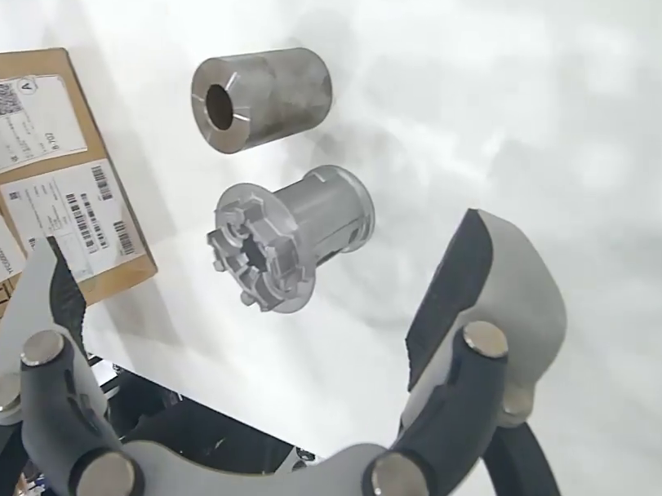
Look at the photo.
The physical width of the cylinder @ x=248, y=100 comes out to 3.4 cm.
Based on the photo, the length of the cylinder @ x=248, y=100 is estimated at 6.0 cm.
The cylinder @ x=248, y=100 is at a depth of 14.5 cm.
